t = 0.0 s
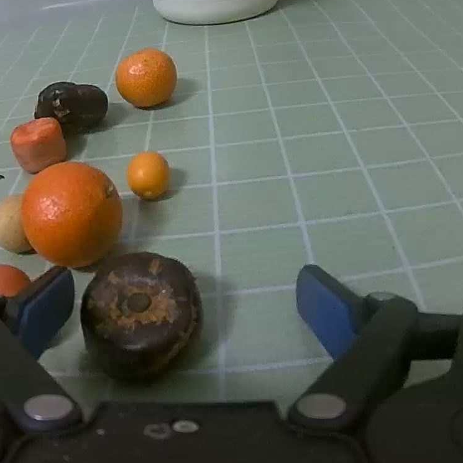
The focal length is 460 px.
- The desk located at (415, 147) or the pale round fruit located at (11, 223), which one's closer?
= pale round fruit
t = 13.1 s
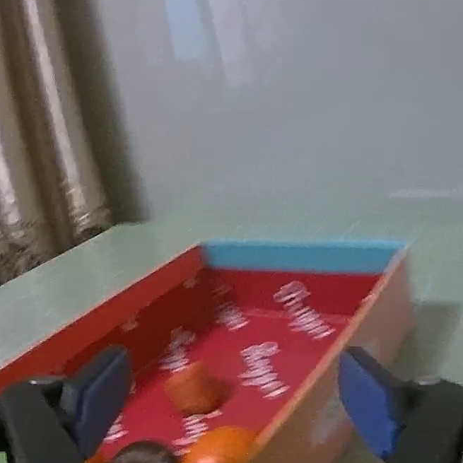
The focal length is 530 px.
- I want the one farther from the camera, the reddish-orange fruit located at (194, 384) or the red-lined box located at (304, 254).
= red-lined box
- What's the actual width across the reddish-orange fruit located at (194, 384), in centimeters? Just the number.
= 3.3
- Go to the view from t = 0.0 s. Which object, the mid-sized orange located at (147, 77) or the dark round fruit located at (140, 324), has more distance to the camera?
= mid-sized orange
